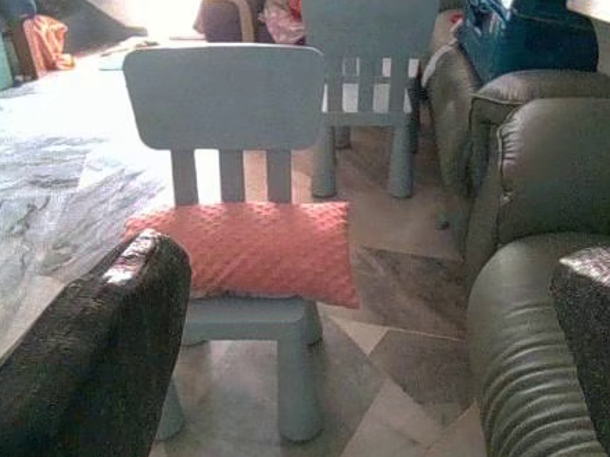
What is the distance between point column 154, row 56 and point column 481, row 122, measured point to point? (Unit: centimetres)
about 65.5 cm

Calculate the distance from point column 265, row 137 to point column 510, row 234. (Unit: centimetres)
about 48.8 cm

how far away is point column 265, row 137 from the camera in this shot
(Unit: centimetres)
about 107.7 cm

What's the camera depth reading for point column 154, row 56? (Unit: centimetres)
about 102.5 cm

Between point column 510, row 234 and point column 56, row 234, what's closest to the camera?
point column 510, row 234

